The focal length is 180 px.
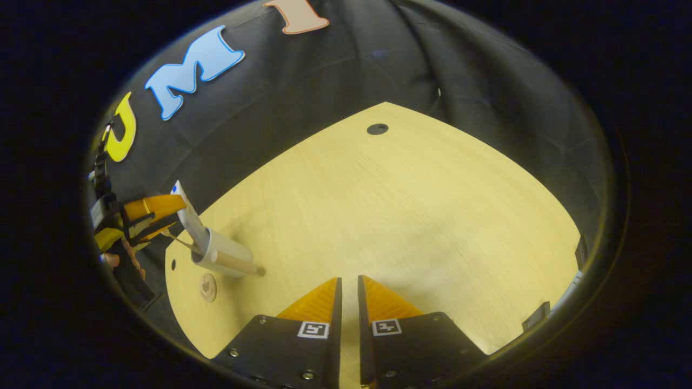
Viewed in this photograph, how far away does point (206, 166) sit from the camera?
1.446 feet

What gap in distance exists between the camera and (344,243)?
0.240m

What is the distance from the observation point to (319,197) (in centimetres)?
31.3

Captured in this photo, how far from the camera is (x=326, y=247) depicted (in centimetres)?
24.4

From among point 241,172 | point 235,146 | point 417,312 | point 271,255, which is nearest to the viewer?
point 417,312

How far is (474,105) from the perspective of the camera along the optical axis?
399 mm

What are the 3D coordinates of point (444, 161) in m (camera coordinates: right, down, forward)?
(0.174, -0.075, 0.267)

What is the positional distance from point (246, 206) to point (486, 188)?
0.503 m

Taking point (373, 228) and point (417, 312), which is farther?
point (373, 228)

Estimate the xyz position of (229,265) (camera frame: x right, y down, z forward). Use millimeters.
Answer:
(-164, 106, 185)

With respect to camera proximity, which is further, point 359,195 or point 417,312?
point 359,195

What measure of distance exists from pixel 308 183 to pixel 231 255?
215 mm

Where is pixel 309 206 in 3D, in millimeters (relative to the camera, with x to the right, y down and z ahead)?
(-67, 16, 306)

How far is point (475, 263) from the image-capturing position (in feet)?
0.524

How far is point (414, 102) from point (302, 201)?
58.8 centimetres

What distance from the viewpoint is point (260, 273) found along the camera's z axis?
0.816 ft

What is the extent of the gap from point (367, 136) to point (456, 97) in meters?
0.416

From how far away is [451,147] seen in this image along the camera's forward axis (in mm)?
282

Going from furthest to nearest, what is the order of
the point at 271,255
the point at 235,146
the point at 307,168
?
the point at 235,146, the point at 307,168, the point at 271,255

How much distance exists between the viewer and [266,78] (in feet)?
1.116

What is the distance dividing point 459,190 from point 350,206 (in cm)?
17.6

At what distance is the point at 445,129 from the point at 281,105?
460 millimetres

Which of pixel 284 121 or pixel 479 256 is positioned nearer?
pixel 479 256
